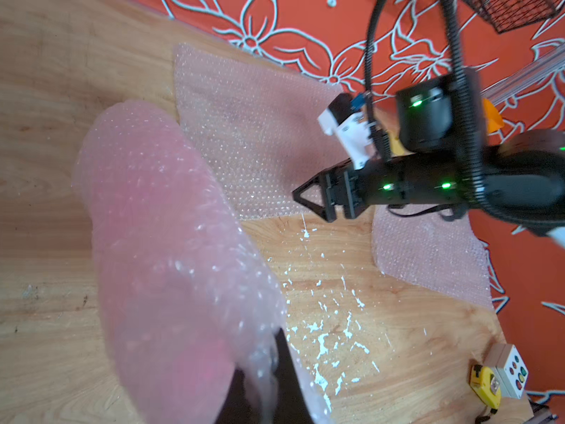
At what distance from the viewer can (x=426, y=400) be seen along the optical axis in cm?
42.0

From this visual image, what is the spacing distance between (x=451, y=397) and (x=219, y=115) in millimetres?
617

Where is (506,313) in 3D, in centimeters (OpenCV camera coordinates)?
(59.1, 25.1, 68.0)

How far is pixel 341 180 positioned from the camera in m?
0.305

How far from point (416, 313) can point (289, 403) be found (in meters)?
0.504

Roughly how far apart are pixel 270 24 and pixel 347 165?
0.365m

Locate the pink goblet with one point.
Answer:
[159, 227]

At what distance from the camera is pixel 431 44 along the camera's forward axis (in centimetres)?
56.7

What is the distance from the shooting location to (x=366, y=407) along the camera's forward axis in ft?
1.177

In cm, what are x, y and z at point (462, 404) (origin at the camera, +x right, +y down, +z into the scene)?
(32.1, 32.4, 45.9)

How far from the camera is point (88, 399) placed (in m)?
0.213

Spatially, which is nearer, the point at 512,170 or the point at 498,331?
the point at 512,170

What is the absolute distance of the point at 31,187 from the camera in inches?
9.36

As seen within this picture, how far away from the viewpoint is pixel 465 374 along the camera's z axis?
491 millimetres

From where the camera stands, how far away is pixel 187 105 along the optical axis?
37.0 centimetres

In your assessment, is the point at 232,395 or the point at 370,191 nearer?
the point at 232,395

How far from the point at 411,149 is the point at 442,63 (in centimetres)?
53.2

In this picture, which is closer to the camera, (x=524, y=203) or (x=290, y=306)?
(x=524, y=203)
